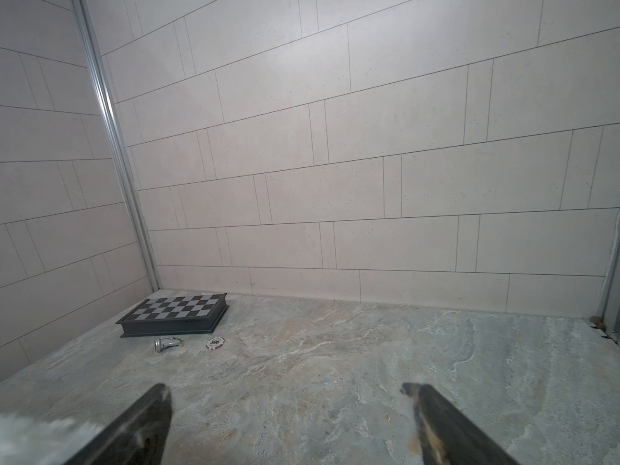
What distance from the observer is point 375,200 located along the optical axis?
0.634m

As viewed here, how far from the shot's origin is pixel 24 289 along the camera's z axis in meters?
0.573

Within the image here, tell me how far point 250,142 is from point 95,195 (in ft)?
1.666

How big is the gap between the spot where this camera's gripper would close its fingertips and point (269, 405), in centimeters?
36.4

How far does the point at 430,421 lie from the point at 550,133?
620 millimetres

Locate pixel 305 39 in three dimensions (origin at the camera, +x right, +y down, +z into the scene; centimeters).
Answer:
(-1.5, -39.0, 59.6)

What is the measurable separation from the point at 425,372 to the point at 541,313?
33.4 cm

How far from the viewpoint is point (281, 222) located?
2.359 ft

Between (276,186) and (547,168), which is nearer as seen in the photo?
(547,168)

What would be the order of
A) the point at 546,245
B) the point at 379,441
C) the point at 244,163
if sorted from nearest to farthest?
the point at 379,441, the point at 546,245, the point at 244,163

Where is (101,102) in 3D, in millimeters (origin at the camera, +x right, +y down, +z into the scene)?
(-641, -373, 770)

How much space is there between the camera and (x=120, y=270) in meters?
0.795

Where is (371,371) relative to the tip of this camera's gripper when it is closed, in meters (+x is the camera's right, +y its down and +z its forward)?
(0.113, 0.167, 0.354)

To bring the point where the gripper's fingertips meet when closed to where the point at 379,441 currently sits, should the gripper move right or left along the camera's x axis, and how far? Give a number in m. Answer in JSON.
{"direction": "right", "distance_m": 0.099}

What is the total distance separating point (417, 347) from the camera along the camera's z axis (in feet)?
1.617

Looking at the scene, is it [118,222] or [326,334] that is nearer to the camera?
[326,334]

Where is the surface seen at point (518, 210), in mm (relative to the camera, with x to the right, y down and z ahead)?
(406, -38, 556)

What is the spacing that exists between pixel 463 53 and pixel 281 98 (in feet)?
1.205

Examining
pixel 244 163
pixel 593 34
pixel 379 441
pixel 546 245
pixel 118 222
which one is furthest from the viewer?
pixel 118 222

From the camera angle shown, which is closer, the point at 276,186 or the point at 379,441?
the point at 379,441

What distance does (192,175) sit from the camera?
2.513ft

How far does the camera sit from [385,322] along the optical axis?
22.50 inches

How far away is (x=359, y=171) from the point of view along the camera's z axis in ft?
2.063

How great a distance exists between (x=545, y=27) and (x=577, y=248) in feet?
1.204

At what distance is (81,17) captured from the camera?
0.731m

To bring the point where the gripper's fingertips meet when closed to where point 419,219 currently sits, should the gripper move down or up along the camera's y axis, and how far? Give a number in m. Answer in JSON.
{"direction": "up", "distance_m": 0.080}

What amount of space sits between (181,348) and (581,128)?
0.848 meters
